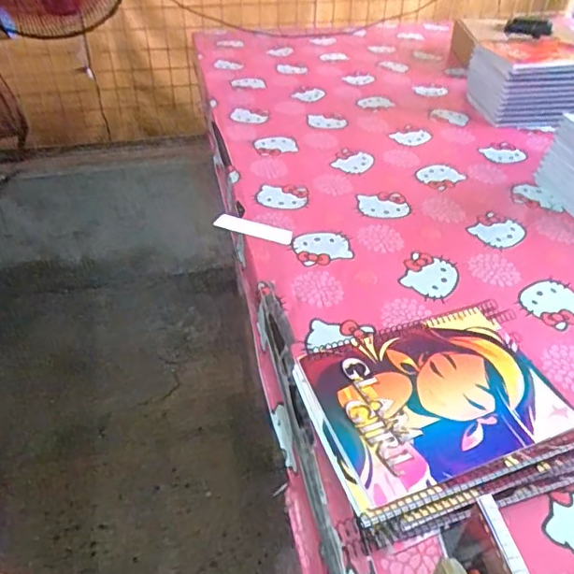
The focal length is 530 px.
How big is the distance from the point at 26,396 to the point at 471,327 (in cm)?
151.4

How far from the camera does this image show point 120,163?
169.5 centimetres

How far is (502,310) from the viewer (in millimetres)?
568

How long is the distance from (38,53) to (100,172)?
369mm

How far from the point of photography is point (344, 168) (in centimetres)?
89.3

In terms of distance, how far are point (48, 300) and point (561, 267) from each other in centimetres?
166.7

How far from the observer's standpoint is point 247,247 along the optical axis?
2.456 ft

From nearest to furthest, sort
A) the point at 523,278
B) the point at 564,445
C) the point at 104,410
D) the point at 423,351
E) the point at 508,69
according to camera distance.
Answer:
the point at 564,445, the point at 423,351, the point at 523,278, the point at 508,69, the point at 104,410

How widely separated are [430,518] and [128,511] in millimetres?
1132

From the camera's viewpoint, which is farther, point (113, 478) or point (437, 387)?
point (113, 478)

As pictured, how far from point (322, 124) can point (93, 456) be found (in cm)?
109.7

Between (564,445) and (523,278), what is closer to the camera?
(564,445)

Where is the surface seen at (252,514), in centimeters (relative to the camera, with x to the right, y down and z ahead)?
(-8.3, 55.6, 130.0)

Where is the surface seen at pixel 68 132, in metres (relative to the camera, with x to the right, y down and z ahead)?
(-0.778, -0.551, 1.896)

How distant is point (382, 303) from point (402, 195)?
258 millimetres

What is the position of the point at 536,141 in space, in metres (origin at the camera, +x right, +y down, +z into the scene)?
(0.471, -0.275, 1.006)

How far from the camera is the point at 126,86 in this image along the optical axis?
5.522 feet

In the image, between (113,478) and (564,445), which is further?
(113,478)

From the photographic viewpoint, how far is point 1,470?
4.879 ft

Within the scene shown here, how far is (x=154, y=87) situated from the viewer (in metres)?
1.68

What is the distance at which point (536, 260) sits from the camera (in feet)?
2.30

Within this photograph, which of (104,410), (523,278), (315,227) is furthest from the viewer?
(104,410)

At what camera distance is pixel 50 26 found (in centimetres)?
126.8
